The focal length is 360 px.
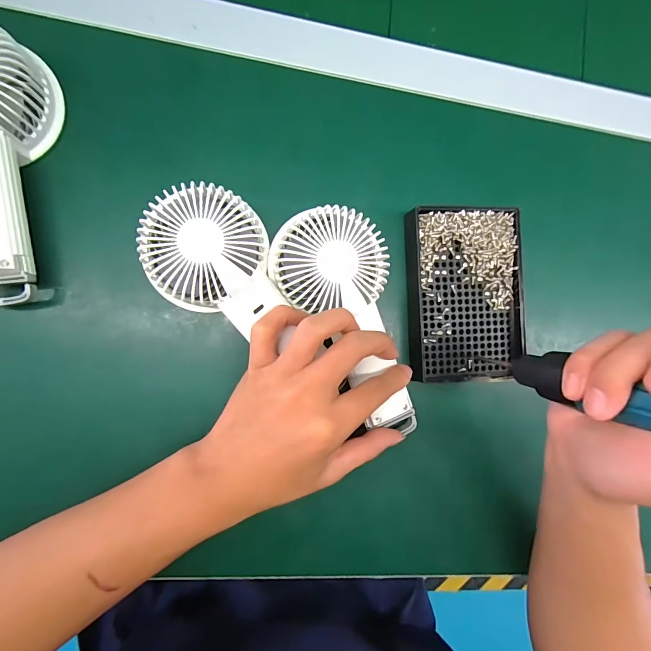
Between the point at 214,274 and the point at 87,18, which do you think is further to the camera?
the point at 87,18

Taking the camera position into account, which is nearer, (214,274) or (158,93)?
(214,274)

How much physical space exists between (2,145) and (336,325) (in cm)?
24.6

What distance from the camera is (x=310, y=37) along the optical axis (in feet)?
0.912

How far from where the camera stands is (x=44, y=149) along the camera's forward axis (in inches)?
10.17

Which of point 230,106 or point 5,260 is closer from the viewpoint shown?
point 5,260

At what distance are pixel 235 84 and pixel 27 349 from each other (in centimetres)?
32.9

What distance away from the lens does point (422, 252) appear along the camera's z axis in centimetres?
28.4

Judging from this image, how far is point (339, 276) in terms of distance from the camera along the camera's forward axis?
0.246 m

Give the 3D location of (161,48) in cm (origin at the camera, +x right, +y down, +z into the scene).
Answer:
(-12.4, -20.9, 27.0)

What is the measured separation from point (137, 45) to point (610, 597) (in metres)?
0.508

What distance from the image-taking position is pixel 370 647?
0.299 meters

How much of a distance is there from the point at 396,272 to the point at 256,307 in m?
0.124

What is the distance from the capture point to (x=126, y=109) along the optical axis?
0.270 metres

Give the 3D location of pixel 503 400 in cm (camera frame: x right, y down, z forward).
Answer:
(15.6, 6.6, 31.5)

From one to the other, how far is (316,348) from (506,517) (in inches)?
9.50

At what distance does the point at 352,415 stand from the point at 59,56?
0.332 metres

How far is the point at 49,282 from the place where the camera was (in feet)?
0.843

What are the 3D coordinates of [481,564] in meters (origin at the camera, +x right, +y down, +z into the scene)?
(0.135, 0.207, 0.310)

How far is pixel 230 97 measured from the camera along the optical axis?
10.92 inches

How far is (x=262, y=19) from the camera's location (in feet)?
0.906
